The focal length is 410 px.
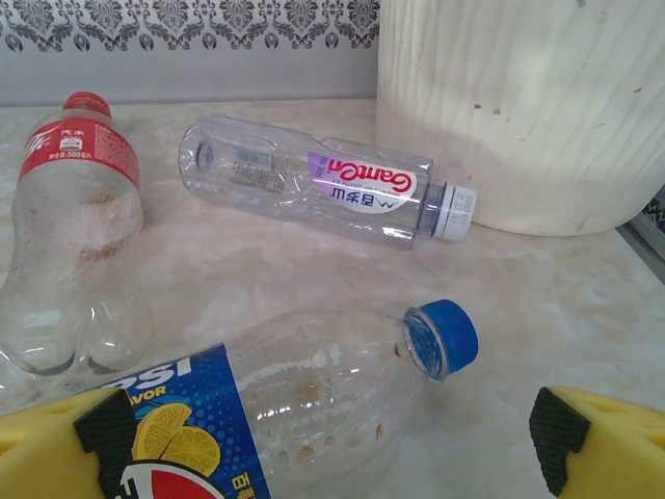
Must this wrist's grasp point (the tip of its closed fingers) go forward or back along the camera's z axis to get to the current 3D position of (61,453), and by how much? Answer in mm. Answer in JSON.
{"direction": "back", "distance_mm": 23}

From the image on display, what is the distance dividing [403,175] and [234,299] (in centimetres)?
11.6

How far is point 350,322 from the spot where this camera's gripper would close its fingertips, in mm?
73

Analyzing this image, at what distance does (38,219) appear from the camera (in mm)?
193

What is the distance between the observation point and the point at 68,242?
0.19 meters

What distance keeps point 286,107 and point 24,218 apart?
25.2 cm

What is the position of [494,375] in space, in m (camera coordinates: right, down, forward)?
(0.078, 0.059, 0.198)

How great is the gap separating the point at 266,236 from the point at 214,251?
0.110 feet

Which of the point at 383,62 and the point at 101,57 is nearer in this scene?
the point at 383,62

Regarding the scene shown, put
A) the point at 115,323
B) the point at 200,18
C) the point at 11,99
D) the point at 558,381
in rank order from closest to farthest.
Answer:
1. the point at 115,323
2. the point at 558,381
3. the point at 200,18
4. the point at 11,99

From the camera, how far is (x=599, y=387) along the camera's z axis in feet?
0.64

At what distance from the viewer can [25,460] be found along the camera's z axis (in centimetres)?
6.2

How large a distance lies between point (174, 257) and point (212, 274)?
0.097 ft

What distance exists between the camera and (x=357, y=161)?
0.23m

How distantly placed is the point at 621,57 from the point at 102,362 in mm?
257

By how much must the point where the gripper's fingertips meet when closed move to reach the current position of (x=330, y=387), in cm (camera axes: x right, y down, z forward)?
(-0.1, 1.1, 4.9)

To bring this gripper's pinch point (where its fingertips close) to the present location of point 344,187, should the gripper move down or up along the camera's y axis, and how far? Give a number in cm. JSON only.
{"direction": "up", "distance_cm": 7.2}

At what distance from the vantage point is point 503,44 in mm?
197

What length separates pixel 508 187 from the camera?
0.802ft

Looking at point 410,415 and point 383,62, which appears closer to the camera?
point 410,415

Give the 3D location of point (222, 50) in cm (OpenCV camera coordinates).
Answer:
(-10.9, -20.1, 40.2)

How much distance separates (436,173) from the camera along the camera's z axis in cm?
26.6

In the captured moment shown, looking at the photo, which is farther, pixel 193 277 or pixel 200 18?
pixel 200 18

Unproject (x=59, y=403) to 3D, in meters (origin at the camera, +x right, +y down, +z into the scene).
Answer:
(-0.055, 0.030, 0.082)

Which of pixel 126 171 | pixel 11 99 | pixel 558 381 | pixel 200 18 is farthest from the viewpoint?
pixel 11 99

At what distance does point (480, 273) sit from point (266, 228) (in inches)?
5.40

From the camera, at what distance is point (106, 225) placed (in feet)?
0.69
